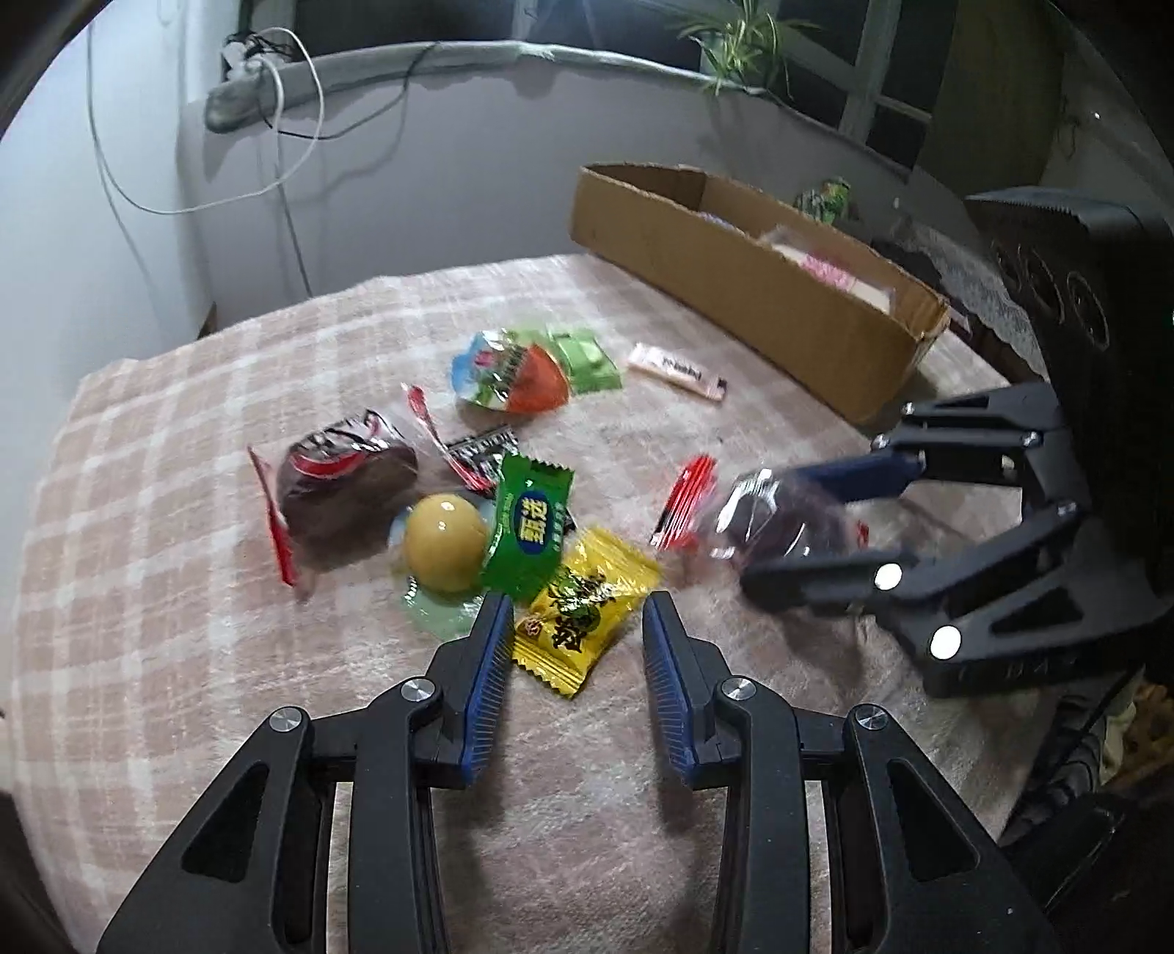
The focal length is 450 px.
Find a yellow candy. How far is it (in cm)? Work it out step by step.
Location: (564, 634)
Opposite edges: (546, 585), (614, 633)
Span in the image = sqrt((614 - 546)^2 + (633 - 585)^2) = 83 px
Actual span: about 2.3 cm
Distance from the camera = focal length * actual span / span in the image = 450 * 2.3 / 83 = 12.5 cm
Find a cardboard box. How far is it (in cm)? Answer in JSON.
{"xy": [642, 216], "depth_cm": 23.4}
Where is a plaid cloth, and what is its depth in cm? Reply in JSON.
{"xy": [588, 820], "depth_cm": 8.8}
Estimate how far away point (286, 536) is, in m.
0.113
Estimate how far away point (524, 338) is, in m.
0.177
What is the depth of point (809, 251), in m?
0.255
